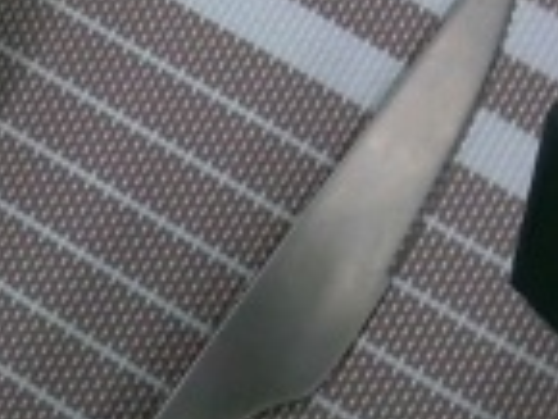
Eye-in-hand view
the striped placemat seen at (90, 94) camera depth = 15.7 centimetres
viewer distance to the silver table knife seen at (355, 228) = 16.2 centimetres
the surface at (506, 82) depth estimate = 16.9 centimetres
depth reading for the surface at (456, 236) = 16.7 centimetres
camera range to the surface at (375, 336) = 16.3 centimetres
